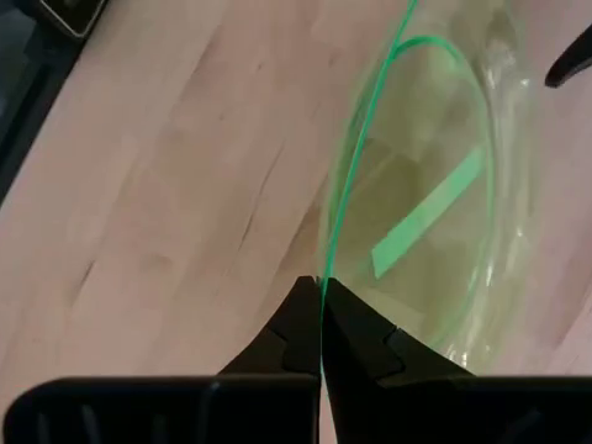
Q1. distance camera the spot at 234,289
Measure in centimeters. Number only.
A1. 23.1

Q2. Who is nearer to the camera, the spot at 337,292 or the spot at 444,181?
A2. spot at 337,292

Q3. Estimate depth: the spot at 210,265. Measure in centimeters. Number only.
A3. 22.9

